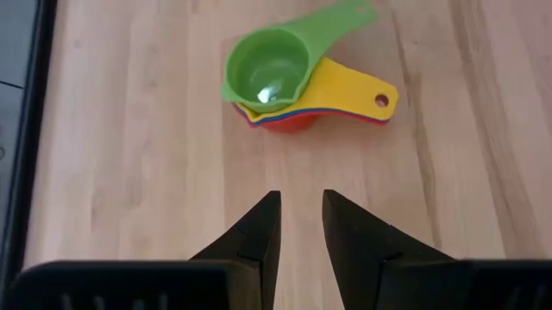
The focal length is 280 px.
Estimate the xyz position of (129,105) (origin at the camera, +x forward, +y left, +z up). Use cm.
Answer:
(36.0, 19.3, 6.8)

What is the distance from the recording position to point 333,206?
91 millimetres

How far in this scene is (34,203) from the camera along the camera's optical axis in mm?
382

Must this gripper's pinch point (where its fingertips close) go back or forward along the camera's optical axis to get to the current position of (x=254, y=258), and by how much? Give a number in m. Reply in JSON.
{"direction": "back", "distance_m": 0.051}

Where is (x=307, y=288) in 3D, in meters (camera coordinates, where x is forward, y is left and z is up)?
(0.245, -0.026, -0.116)

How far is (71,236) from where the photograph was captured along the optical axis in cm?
34.8

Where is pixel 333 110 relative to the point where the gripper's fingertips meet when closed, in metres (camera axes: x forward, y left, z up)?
(0.102, -0.032, 0.055)

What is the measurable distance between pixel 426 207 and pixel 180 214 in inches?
9.46

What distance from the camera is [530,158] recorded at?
21.1 centimetres

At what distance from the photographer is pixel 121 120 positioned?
0.360m

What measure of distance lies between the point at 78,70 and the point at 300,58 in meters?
0.364

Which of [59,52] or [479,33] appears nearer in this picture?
[479,33]

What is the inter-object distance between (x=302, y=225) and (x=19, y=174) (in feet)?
1.310

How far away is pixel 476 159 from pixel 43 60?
0.584 meters

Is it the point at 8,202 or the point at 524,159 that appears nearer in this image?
the point at 524,159

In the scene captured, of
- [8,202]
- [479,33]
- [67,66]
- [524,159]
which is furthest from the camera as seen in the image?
[67,66]

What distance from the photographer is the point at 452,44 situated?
245 millimetres

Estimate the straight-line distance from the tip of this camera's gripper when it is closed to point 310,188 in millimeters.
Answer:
154

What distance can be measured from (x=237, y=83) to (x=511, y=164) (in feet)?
0.748

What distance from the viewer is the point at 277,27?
0.226 m

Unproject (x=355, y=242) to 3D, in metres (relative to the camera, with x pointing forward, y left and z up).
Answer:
(0.073, -0.020, -0.022)

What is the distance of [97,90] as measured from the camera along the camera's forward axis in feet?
1.265

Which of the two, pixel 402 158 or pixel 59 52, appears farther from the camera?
pixel 59 52

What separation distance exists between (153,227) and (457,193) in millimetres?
302

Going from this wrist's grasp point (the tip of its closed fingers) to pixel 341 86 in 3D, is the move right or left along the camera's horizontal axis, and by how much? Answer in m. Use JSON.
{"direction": "right", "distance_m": 0.038}

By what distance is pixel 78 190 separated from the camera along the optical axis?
36.0 centimetres

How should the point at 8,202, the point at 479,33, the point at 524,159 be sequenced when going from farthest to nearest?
1. the point at 8,202
2. the point at 479,33
3. the point at 524,159
